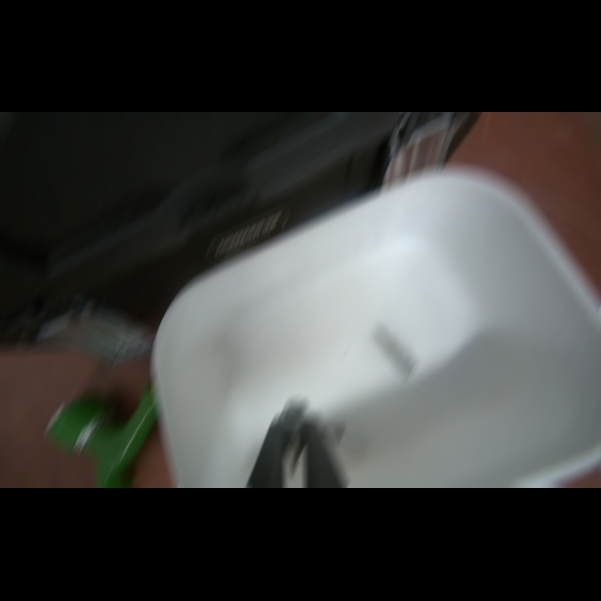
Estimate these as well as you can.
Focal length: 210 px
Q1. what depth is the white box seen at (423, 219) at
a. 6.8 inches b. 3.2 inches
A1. a. 6.8 inches

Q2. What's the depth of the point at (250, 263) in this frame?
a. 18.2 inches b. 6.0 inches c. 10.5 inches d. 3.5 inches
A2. b. 6.0 inches

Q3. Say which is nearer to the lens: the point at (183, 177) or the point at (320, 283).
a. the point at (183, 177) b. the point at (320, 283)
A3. a. the point at (183, 177)

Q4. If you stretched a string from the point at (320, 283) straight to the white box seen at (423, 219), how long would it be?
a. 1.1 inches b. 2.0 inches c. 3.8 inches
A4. c. 3.8 inches

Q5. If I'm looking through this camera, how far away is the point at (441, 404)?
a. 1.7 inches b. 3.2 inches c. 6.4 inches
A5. c. 6.4 inches

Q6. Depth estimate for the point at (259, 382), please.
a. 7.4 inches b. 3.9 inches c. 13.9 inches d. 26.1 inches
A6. a. 7.4 inches

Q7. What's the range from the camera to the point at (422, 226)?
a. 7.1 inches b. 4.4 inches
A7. a. 7.1 inches

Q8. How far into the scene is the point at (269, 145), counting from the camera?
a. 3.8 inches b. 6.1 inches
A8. a. 3.8 inches

